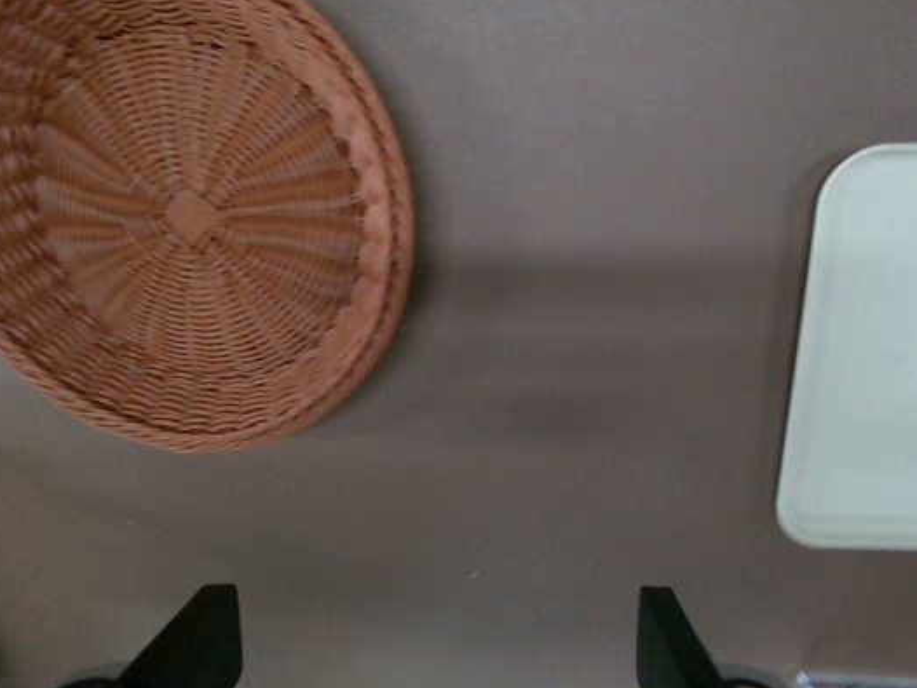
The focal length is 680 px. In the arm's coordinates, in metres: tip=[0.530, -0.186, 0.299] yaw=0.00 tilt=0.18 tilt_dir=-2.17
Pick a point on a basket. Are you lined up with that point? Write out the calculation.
Basket: at (173, 195)
Spot straight below the gripper: (520, 318)
Offset right in the image ~ -0.217 m
Offset up in the image ~ 0.081 m
Image right, in the arm's axes = (cos(yaw), sin(yaw)) = (cos(0.00), sin(0.00)) = (1.000, 0.000)
Image up, in the arm's axes = (-sin(yaw), cos(yaw)) = (0.000, 1.000)
Move = offset right * image right + offset up * image up = -0.217 * (1.000, 0.000) + 0.081 * (0.000, 1.000) = (-0.217, 0.081) m
Goal = tip + move = (0.530, -0.186) + (-0.217, 0.081) = (0.313, -0.105) m
Distance to move = sqrt((-0.217)**2 + 0.081**2) = 0.232 m
Lined up (within 0.02 m)? 0.232 >= 0.02, so no
